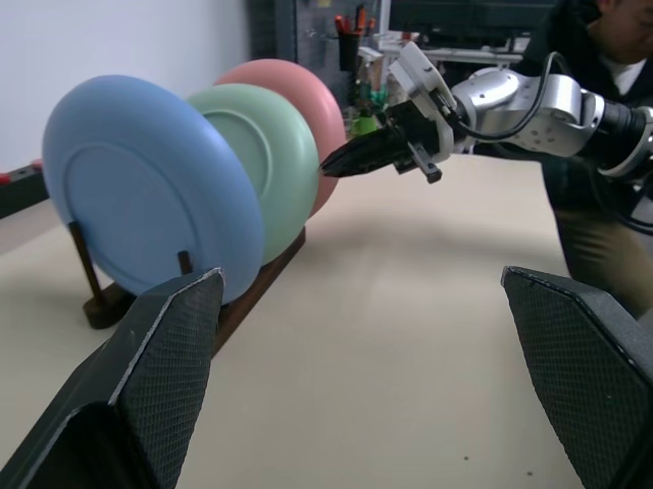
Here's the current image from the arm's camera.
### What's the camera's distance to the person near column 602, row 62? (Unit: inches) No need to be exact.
roughly 35in

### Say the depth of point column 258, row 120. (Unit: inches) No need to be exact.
roughly 13in

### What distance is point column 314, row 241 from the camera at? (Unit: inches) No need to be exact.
roughly 19in

